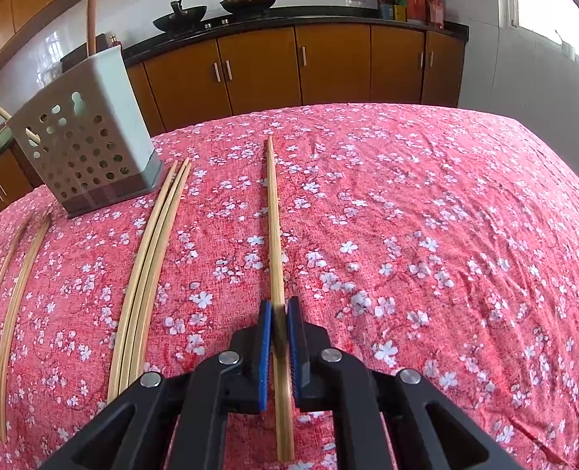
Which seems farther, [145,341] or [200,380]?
[145,341]

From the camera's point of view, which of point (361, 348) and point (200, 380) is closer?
point (200, 380)

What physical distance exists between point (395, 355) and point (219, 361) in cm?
8.3

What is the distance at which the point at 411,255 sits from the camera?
0.472ft

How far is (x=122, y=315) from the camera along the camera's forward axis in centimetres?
12.6

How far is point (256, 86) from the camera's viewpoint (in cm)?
113.9

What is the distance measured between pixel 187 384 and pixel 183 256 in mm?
104

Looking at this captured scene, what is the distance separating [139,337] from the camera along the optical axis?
11.7cm

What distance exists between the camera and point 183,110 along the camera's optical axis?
3.721 ft

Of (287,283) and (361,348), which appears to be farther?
(287,283)

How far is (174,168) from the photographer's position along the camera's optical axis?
22.6 centimetres

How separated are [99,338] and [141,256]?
0.214ft

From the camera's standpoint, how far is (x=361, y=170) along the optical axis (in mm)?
208

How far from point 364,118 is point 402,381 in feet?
0.978

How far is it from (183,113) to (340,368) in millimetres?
1390

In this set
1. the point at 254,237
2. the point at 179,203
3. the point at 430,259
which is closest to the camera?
the point at 430,259

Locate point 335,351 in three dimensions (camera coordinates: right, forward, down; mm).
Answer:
(16, 79, 39)

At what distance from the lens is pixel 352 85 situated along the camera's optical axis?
3.991ft

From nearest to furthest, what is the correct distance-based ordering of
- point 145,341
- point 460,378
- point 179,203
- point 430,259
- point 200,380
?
point 200,380 → point 460,378 → point 145,341 → point 430,259 → point 179,203

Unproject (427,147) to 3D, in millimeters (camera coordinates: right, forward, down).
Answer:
(149, 235, -95)

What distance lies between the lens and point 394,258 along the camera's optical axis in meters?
0.144

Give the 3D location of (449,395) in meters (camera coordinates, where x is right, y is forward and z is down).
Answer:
(0.079, 0.086, 0.076)

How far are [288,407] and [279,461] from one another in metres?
0.027
